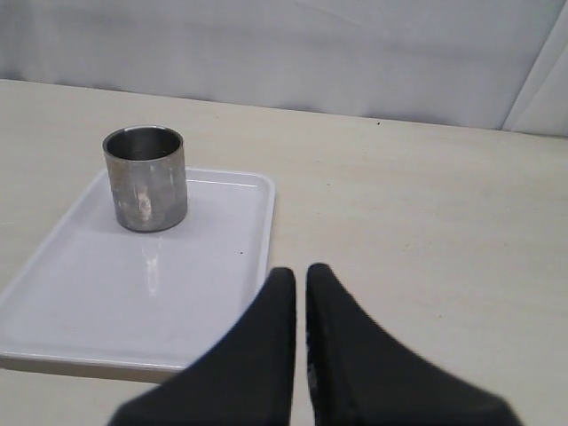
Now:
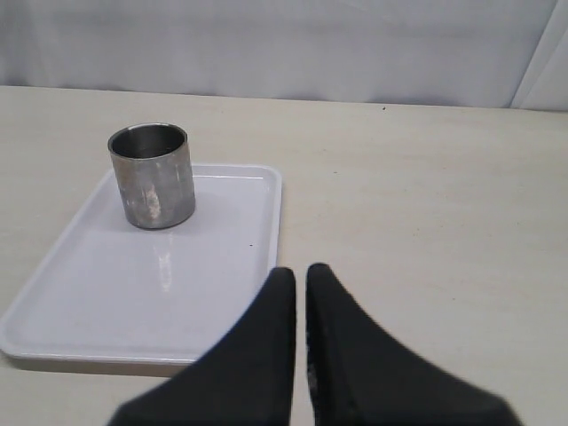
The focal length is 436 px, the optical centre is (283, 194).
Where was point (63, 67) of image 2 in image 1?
[61, 64]
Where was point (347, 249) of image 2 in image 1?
[337, 262]
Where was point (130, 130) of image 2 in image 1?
[125, 131]
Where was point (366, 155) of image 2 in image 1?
[360, 169]
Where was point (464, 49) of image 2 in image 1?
[460, 70]
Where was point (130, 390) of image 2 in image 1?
[114, 394]
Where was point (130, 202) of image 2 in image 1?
[121, 204]
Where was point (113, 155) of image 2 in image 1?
[107, 156]
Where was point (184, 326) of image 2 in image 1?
[170, 331]
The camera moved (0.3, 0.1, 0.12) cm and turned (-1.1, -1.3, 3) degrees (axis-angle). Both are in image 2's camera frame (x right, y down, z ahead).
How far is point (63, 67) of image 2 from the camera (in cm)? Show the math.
Same point in image 1: (61, 64)
Lens distortion: small
With the camera's turn undone = (61, 64) rotated by (1.1, 1.3, -3) degrees = (65, 68)
Disparity in x = 65 - 63 = 2 px, too small to triangulate
Depth ≈ 72.1 cm
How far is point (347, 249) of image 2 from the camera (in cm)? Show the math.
Same point in image 1: (337, 262)
Lens distortion: small
With the camera's turn undone = (337, 262) rotated by (1.1, 1.3, -3) degrees = (350, 250)
Disparity in x = 350 - 347 = 3 px, too small to triangulate
Depth ≈ 41.6 cm
